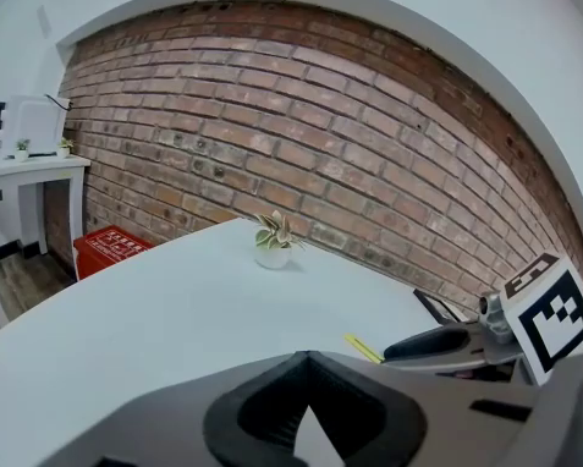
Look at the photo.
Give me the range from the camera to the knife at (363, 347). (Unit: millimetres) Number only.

183

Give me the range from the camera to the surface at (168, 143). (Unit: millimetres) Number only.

521

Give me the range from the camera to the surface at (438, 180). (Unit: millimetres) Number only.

438

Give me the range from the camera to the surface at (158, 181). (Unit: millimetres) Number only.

550

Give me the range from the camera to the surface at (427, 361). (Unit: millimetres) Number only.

113

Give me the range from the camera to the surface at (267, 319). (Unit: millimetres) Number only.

188

